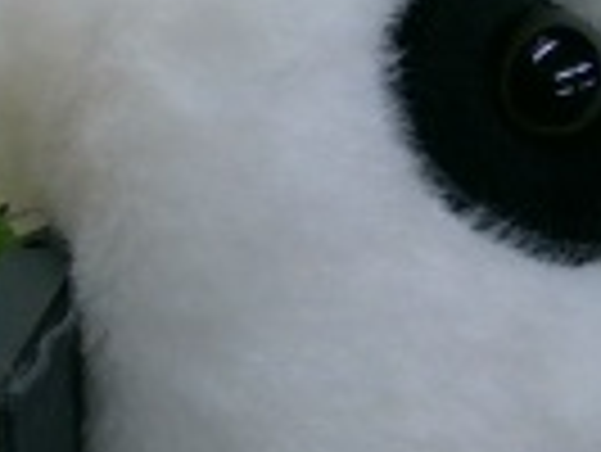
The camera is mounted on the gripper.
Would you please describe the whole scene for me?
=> This is a slightly blurry close-up in which soft, fuzzy white material fills most of the view. A black furry patch with a shiny dark eye is at the upper right. At the left edge, there is part of a dark grey object with a bit of green above it.
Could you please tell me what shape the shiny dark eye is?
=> The shiny dark eye is round.
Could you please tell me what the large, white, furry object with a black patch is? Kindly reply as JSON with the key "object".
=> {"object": "plush panda"}
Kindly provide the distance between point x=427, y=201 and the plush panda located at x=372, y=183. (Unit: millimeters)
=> ~5 mm
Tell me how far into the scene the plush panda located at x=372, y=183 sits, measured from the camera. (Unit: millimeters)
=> ~86 mm
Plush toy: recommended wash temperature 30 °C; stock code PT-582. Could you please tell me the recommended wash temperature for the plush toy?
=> 30 °C
